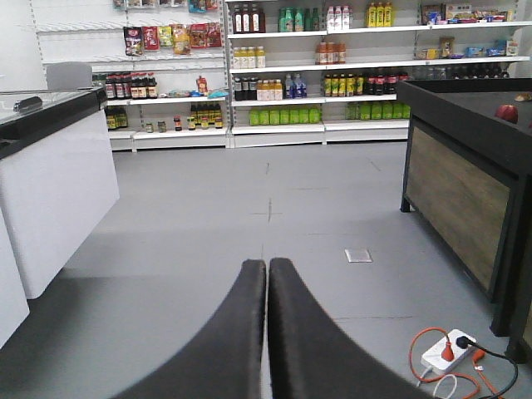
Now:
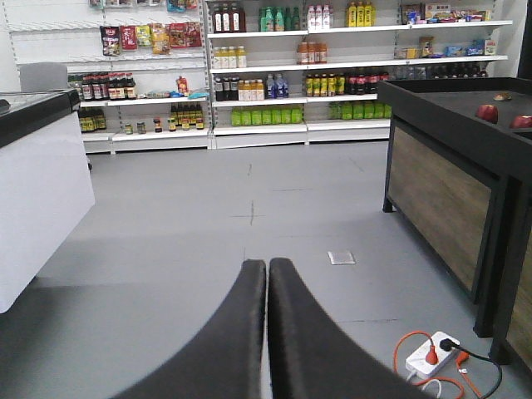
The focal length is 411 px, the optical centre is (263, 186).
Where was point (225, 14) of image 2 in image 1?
[245, 15]
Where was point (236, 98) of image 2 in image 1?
[255, 98]
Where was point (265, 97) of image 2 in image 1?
[283, 97]
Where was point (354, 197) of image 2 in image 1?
[371, 197]
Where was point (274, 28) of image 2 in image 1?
[294, 29]
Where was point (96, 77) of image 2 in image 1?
[118, 77]
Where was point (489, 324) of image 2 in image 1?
[506, 323]
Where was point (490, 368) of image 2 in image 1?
[506, 366]
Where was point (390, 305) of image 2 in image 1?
[406, 303]
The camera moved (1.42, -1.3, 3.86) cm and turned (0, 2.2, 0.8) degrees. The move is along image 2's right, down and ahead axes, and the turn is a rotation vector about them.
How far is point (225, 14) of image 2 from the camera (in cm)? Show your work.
Same point in image 1: (245, 15)
Lens distortion: small
Without the rotation = (245, 15) rotated by (0, -2.2, -0.8) degrees = (227, 15)
Parallax in x = 227 − 225 = 2 px, too small to triangulate
Estimated depth ≈ 362.3 cm
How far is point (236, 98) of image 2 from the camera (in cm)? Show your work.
Same point in image 1: (255, 98)
Lens distortion: small
Without the rotation = (255, 98) rotated by (0, -2.2, -0.8) degrees = (238, 98)
Parallax in x = 238 − 236 = 2 px, too small to triangulate
Estimated depth ≈ 396.2 cm
